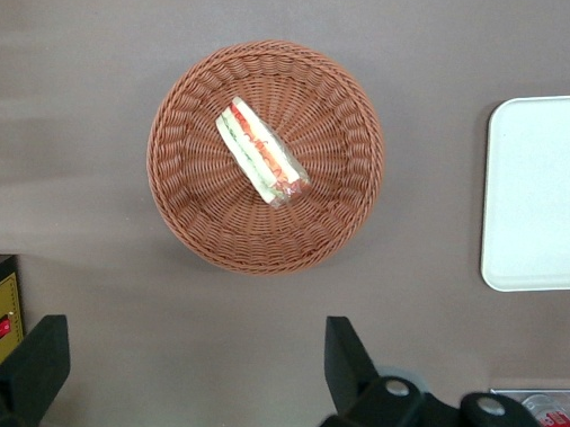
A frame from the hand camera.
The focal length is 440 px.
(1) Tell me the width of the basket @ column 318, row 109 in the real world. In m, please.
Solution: about 0.291 m
